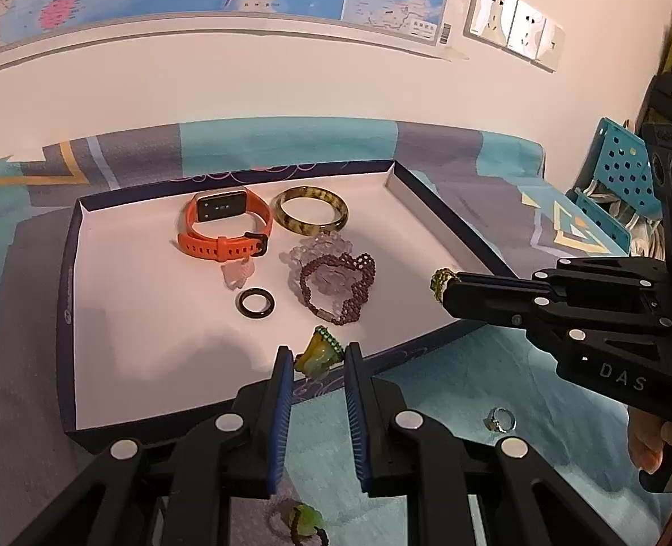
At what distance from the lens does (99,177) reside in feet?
0.889

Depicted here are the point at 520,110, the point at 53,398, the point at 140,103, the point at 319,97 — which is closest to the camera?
the point at 53,398

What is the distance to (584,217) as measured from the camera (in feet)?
1.455

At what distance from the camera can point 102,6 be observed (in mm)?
179

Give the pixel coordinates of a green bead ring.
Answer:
(439, 279)

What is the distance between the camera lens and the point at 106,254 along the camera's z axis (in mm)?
212

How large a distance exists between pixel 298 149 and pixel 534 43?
1.404ft

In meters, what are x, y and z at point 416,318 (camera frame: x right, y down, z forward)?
(0.056, 0.031, 0.234)

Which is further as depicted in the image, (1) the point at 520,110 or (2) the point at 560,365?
(1) the point at 520,110

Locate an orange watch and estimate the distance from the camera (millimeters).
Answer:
[222, 224], 262 millimeters

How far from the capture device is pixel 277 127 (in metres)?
0.336

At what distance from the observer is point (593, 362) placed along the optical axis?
0.099m

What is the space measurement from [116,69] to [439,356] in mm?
356

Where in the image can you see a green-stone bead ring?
[305, 524]

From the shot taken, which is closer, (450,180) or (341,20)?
(341,20)

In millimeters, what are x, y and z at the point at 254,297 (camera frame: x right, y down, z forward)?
(-51, 16, 217)

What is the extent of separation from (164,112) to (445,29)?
0.342 metres

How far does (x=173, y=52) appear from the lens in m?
0.245

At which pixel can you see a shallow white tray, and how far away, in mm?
[132, 263], 212 mm

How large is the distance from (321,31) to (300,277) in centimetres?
25.7

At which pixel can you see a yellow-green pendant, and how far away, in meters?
(315,357), 0.121 meters

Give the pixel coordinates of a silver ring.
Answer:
[499, 420]

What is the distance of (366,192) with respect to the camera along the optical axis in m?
0.337
